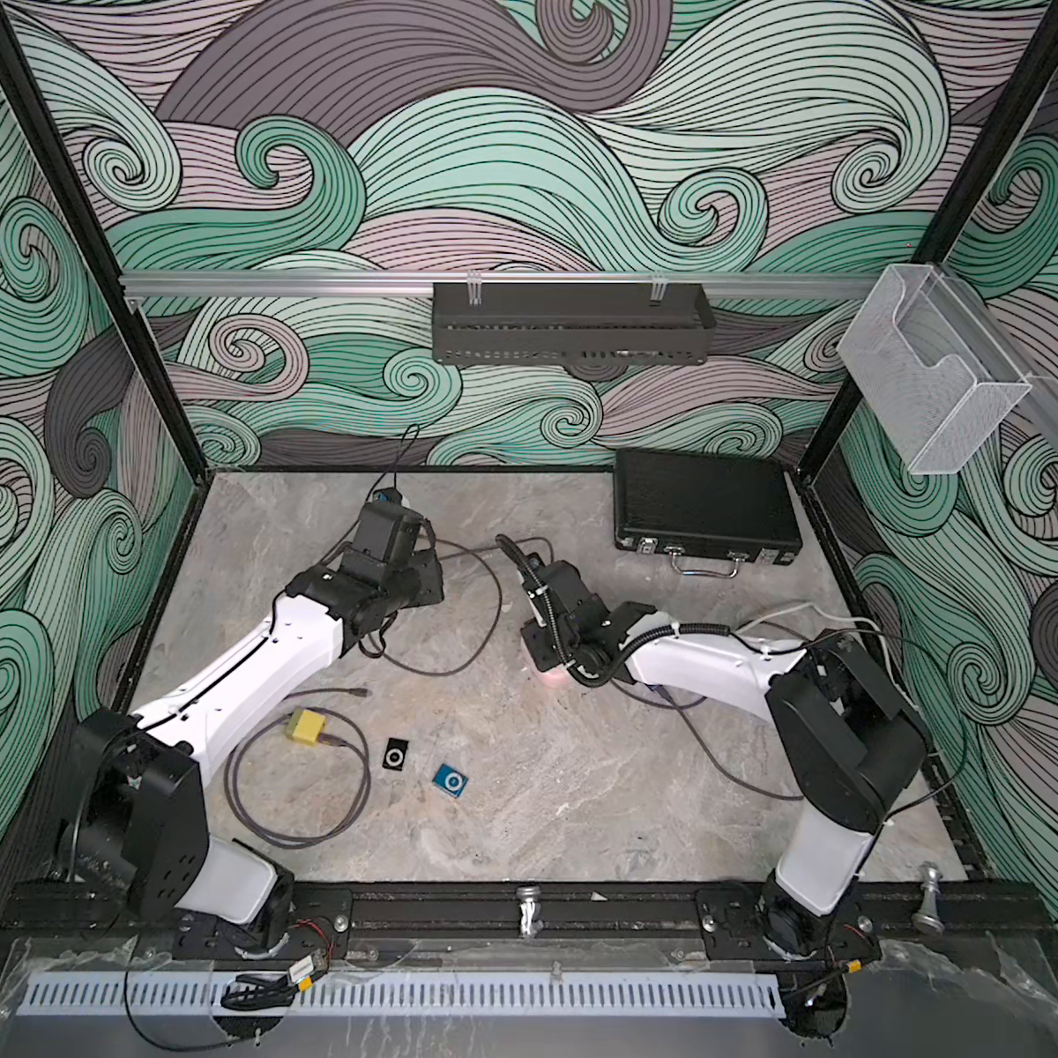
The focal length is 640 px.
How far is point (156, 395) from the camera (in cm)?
110.9
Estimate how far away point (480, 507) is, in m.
1.181
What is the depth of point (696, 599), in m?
1.052
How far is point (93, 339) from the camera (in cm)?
95.1
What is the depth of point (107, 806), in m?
0.455
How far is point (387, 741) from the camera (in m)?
0.888
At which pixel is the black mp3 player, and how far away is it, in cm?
(396, 750), 87.5 cm
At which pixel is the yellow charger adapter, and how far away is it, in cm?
(309, 724), 89.1 cm
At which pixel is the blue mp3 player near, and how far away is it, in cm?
(451, 779), 85.2 cm
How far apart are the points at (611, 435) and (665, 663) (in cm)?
69.2
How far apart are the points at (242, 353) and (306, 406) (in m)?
0.140
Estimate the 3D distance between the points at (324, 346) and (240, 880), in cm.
79.1
